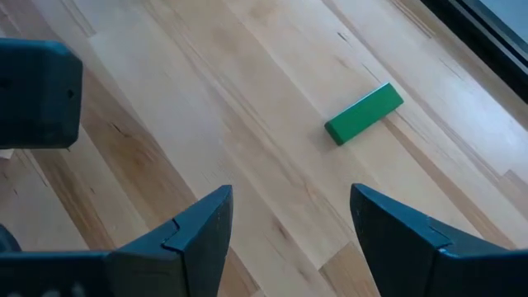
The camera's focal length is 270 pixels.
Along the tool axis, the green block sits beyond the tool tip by 15 centimeters.
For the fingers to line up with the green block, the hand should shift 9 centimeters right.
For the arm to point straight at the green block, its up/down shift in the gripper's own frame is 1 centimeter up.
